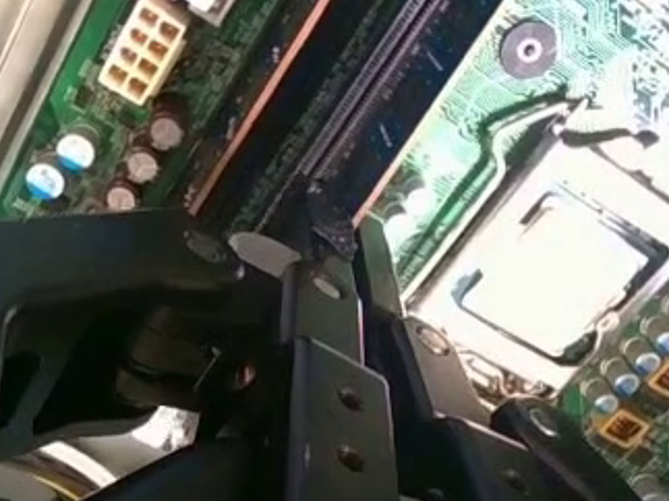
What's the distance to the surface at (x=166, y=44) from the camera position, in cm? around 15.7 cm
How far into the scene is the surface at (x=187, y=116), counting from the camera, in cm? around 16.6 cm
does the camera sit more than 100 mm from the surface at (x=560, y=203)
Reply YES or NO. YES
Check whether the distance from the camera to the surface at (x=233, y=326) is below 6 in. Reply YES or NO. YES
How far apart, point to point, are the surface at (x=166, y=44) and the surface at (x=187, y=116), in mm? around 15 mm
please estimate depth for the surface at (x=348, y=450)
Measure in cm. around 8.4 cm
